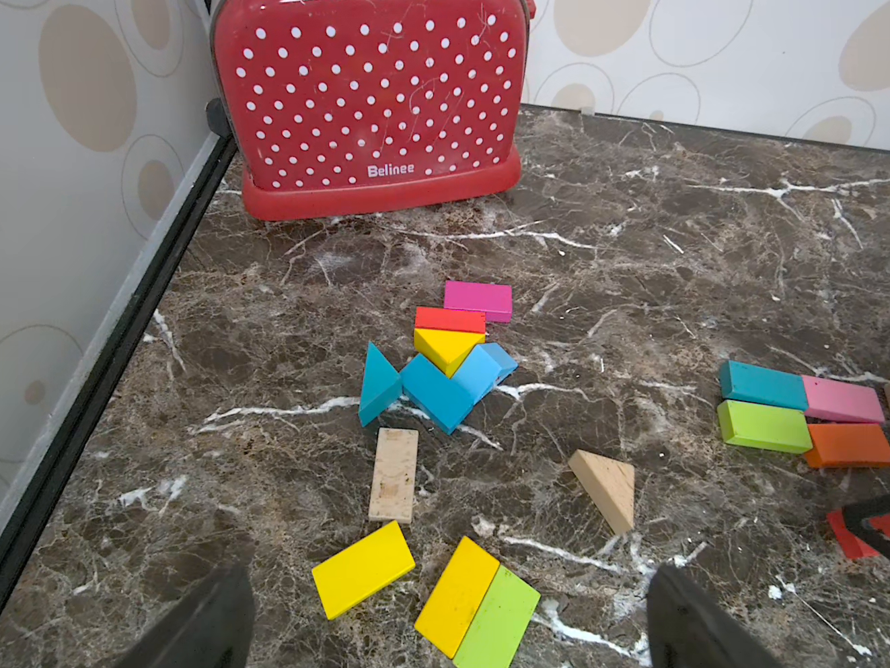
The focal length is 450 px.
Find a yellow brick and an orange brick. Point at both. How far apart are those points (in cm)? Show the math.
Yellow brick: pixel (455, 600), depth ≈ 28.6 cm
Orange brick: pixel (854, 443), depth ≈ 34.6 cm
Offset across the image ≈ 31.9 cm
Depth offset = 34.6 − 28.6 = 6.0 cm
Straight-line distance = √(offset across the image² + depth offset²) = √(31.9² + 6.0²) = 32.5 cm
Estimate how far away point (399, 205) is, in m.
0.447
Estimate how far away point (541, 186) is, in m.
0.495
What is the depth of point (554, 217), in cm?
47.3
